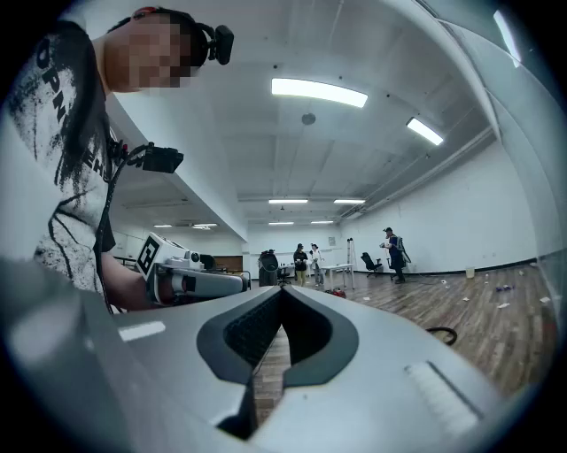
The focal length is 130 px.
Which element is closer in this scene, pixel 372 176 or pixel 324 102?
pixel 324 102

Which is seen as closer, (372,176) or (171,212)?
(372,176)

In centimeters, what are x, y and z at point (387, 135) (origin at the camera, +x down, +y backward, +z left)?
(-222.6, -258.7, -265.5)

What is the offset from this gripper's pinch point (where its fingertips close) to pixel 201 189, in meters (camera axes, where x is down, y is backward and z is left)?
(-0.647, -2.087, 1.495)

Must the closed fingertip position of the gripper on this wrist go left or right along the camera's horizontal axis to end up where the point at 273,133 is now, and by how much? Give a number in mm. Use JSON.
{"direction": "left", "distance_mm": 238}

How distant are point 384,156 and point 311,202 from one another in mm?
3167

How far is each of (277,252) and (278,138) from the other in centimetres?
474.3

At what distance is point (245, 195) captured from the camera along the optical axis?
16.374 feet

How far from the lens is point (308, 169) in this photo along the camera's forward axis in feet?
12.795

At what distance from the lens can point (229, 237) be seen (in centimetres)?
613.8

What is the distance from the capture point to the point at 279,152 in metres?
3.269

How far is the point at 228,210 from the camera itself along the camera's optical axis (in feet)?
12.333

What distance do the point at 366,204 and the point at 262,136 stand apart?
463.8 cm

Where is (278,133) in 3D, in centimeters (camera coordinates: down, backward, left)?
(-203.3, -273.5, 12.5)

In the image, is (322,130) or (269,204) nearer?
(322,130)

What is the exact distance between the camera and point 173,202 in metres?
4.302

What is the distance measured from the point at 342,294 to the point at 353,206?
4433mm

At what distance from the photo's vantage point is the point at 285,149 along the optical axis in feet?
10.391

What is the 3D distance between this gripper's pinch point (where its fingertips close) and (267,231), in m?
6.351

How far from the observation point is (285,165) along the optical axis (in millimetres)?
3726

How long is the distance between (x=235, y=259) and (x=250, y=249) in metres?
0.904

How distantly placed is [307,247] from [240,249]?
3.184m

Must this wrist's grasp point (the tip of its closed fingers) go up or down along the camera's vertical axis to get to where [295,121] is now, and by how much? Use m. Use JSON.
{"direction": "up", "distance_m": 2.205}

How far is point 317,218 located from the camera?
21.168 ft

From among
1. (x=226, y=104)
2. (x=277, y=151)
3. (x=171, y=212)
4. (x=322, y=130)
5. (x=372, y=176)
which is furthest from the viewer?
(x=171, y=212)

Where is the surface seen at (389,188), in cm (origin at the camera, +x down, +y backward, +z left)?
(-118.7, -398.7, -372.7)

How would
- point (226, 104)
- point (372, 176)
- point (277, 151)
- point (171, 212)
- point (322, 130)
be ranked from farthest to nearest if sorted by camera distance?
point (171, 212) → point (372, 176) → point (277, 151) → point (322, 130) → point (226, 104)
